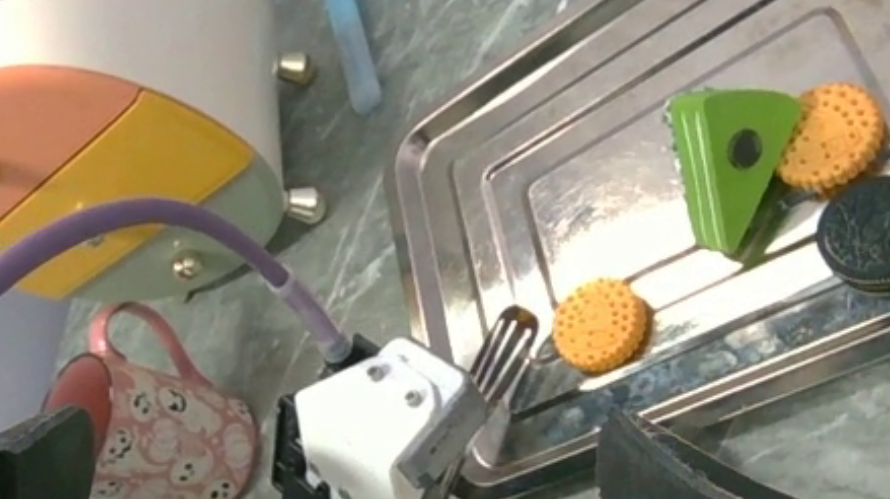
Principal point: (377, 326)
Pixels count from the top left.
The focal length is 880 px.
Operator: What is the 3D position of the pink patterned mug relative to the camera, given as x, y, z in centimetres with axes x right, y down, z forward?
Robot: (-12.3, 7.9, 54.7)
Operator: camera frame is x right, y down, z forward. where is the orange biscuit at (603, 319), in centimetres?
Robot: (11.1, -0.3, 43.1)
